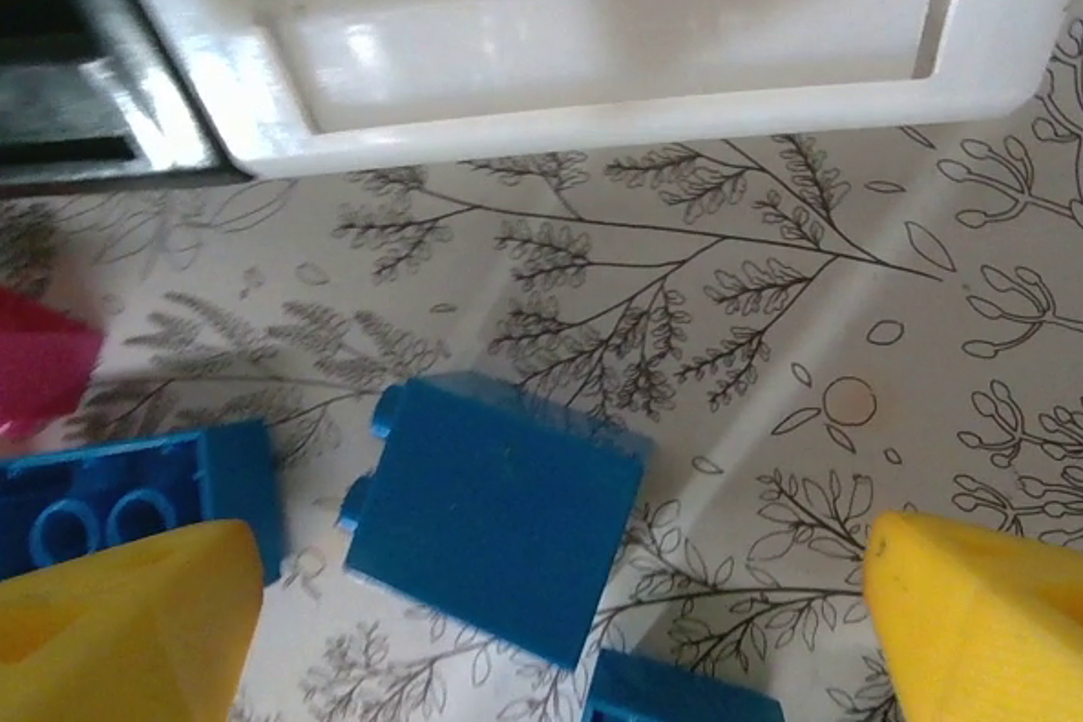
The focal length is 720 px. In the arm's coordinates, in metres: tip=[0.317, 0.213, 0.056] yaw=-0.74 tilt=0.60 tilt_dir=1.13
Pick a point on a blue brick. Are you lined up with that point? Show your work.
Blue brick: at (632, 690)
Where the gripper would land if lowered vertically: (583, 530)
Gap right in the picture ≈ 0.005 m
Gap up in the picture ≈ -0.026 m
Picture right, in the arm's axes = (cos(yaw), sin(yaw)) = (cos(-0.74), sin(-0.74)) = (0.738, -0.674)
Picture up, in the arm's axes = (-sin(yaw), cos(yaw)) = (0.674, 0.738)
Move = gap right × picture right + gap up × picture up = 0.005 × (0.738, -0.674) + (-0.026) × (0.674, 0.738) = (-0.014, -0.023) m
Goal = tip + move = (0.317, 0.213) + (-0.014, -0.023) = (0.303, 0.190) m
Length of the move = √((-0.014)² + (-0.023)²) = 0.027 m
Lined up (within 0.02 m)? 0.027 ≥ 0.02, so no
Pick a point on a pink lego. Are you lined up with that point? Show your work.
Pink lego: at (31, 355)
Where the gripper would land if lowered vertically: (583, 530)
Gap right in the picture ≈ -0.111 m
Gap up in the picture ≈ 0.029 m
Picture right, in the arm's axes = (cos(yaw), sin(yaw)) = (cos(-0.74), sin(-0.74)) = (0.738, -0.674)
Picture up, in the arm's axes = (-sin(yaw), cos(yaw)) = (0.674, 0.738)
Move = gap right × picture right + gap up × picture up = -0.111 × (0.738, -0.674) + 0.029 × (0.674, 0.738) = (-0.062, 0.096) m
Goal = tip + move = (0.317, 0.213) + (-0.062, 0.096) = (0.255, 0.309) m
Length of the move = √((-0.062)² + 0.096²) = 0.114 m
Lined up (within 0.02 m)? 0.114 ≥ 0.02, so no
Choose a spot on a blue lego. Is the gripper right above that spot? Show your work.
Blue lego: at (61, 507)
Where the gripper would land if lowered vertically: (583, 530)
Gap right in the picture ≈ -0.096 m
Gap up in the picture ≈ 0.002 m
Picture right, in the arm's axes = (cos(yaw), sin(yaw)) = (cos(-0.74), sin(-0.74)) = (0.738, -0.674)
Picture up, in the arm's axes = (-sin(yaw), cos(yaw)) = (0.674, 0.738)
Move = gap right × picture right + gap up × picture up = -0.096 × (0.738, -0.674) + 0.002 × (0.674, 0.738) = (-0.069, 0.066) m
Goal = tip + move = (0.317, 0.213) + (-0.069, 0.066) = (0.248, 0.279) m
Length of the move = √((-0.069)² + 0.066²) = 0.095 m
Lined up (within 0.02 m)? 0.095 ≥ 0.02, so no
